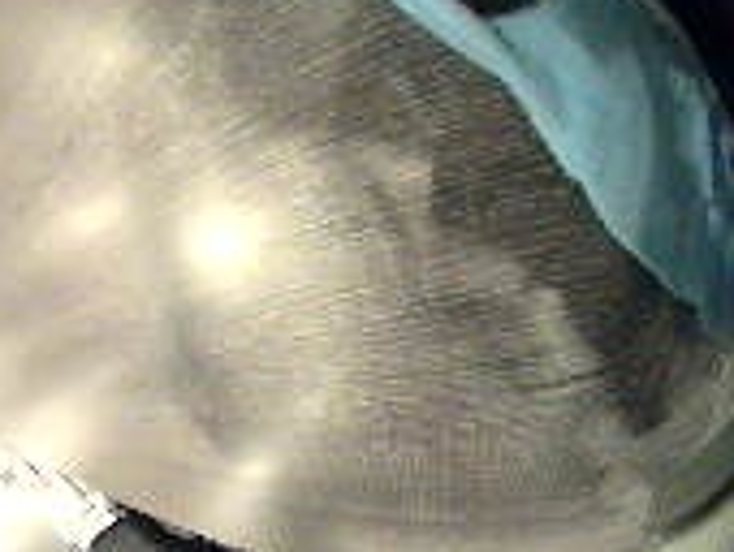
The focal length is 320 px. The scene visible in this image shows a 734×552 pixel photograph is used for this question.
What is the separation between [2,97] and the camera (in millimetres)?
72

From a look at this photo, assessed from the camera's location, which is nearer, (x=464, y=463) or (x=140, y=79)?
(x=140, y=79)

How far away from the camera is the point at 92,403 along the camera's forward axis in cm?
15.5

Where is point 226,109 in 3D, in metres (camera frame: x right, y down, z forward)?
(-0.033, -0.047, 0.080)

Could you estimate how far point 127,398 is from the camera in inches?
5.60

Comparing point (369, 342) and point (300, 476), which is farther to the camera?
point (300, 476)

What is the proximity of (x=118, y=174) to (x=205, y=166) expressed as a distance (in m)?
0.036

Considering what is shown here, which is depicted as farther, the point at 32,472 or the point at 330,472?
the point at 32,472

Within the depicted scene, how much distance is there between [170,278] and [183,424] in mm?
93

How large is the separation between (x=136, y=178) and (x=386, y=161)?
0.078 meters

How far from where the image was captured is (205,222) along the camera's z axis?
94 mm

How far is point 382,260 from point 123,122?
91 millimetres

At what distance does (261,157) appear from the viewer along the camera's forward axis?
85 millimetres

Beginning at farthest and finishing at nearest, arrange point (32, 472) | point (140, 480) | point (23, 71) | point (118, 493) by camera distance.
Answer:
point (32, 472) > point (118, 493) > point (140, 480) > point (23, 71)

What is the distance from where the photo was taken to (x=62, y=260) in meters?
0.105

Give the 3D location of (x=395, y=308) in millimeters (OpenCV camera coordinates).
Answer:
(8, 9, 99)

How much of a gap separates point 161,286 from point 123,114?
65 mm

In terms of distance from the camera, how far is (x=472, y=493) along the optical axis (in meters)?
0.127

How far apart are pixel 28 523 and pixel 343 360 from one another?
4930mm

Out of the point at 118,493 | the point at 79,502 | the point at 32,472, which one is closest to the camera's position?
the point at 118,493

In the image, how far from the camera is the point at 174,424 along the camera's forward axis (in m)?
0.143

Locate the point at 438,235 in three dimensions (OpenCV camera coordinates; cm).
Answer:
(1.8, -1.0, 9.0)

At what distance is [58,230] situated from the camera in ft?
0.325
